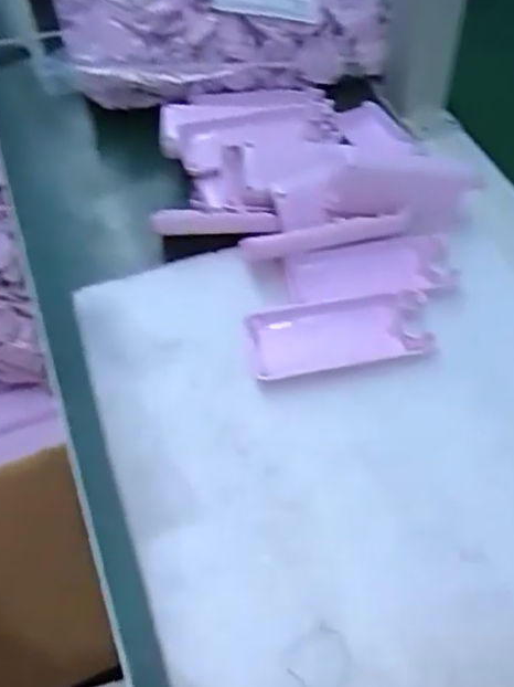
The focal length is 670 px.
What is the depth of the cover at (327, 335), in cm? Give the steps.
Endpoints: (253, 364), (429, 333)
Actual size ≈ 10.3 cm
Size in the image = √((429 − 253)² + (364 − 333)²) = 179 px
Depth = focal length × actual size ÷ size in the image = 670 × 10.3 ÷ 179 = 38.6 cm
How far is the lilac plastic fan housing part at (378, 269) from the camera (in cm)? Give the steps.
Endpoints: (285, 277), (443, 261)
Actual size ≈ 9.8 cm
Size in the image = √((443 − 285)² + (277 − 261)²) = 159 px
Depth = focal length × actual size ÷ size in the image = 670 × 9.8 ÷ 159 = 41.3 cm
